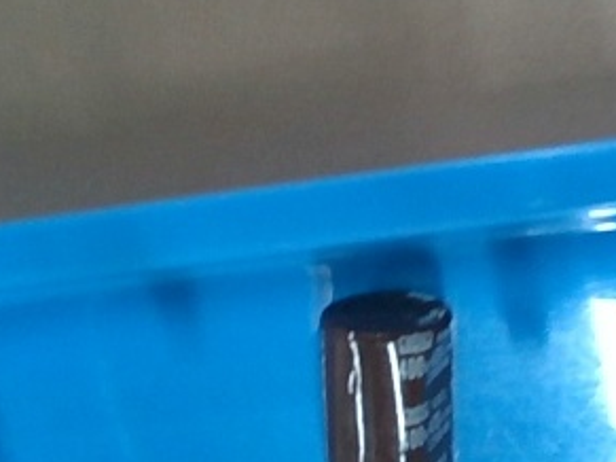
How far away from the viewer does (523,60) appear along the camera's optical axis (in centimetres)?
18.0

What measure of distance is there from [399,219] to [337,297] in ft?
0.150

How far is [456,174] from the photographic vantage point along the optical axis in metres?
0.155

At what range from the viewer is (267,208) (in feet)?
0.540

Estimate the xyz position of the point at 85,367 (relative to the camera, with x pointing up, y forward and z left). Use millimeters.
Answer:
(-35, 218, 55)

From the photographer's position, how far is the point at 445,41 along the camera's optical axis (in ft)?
0.599

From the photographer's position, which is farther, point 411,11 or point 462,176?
point 411,11

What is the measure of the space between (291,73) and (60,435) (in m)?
0.113

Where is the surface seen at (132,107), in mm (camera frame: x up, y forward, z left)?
(29, 201, 40)

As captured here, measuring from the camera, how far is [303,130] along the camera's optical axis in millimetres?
194

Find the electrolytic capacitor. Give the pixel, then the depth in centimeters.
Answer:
(388, 437), 17.6 centimeters

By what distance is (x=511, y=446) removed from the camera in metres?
0.201

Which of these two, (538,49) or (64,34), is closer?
(538,49)

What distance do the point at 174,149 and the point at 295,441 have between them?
0.260 ft

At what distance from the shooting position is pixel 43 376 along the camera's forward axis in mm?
221

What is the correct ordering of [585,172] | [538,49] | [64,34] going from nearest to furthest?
[585,172] → [538,49] → [64,34]

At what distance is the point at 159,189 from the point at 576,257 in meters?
0.101

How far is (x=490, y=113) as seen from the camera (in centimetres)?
18.4
